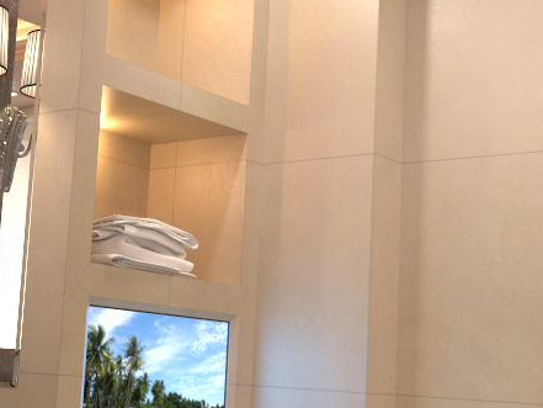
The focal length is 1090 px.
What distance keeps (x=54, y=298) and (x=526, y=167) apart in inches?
49.6

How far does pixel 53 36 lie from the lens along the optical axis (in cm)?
270

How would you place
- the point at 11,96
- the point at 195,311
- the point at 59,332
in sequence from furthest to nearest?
the point at 195,311 > the point at 11,96 > the point at 59,332

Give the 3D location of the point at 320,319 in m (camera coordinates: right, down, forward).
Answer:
(0.13, 0.32, 3.02)

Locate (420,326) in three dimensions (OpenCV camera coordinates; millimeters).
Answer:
(399, 330, 3013)

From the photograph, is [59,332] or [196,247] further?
[196,247]

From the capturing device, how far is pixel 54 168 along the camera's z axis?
2.63m

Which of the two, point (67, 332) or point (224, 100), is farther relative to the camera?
point (224, 100)

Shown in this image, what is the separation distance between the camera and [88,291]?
2.60 m

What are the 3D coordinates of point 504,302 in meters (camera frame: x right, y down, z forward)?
(0.59, 0.25, 2.89)

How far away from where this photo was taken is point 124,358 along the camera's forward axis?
2725mm

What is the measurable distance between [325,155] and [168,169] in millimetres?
523

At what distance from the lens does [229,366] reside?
3058 millimetres

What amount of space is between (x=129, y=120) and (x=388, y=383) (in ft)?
3.33

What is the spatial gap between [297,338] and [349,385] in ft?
0.68

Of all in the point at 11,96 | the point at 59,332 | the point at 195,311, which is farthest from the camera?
the point at 195,311

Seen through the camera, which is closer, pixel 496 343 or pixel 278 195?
pixel 496 343

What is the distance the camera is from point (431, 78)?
10.2 ft

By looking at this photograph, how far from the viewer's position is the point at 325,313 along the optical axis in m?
3.01

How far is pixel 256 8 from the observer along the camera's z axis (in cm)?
324

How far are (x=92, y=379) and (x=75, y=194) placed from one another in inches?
17.8

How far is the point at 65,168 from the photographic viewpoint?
2.60 m

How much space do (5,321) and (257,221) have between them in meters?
0.86
